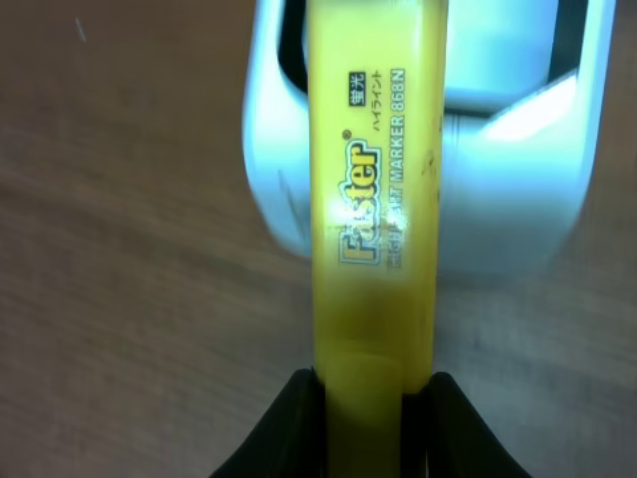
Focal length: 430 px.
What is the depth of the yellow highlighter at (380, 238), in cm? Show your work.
Physical span ~ 2.3 cm
Opposite edges: (312, 238), (437, 238)
Span in the image = 437 - 312 = 125 px
Depth = focal length * physical span / span in the image = 430 * 2.3 / 125 = 7.9 cm
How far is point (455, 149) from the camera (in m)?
0.10
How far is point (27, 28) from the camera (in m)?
0.20
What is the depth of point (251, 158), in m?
0.11
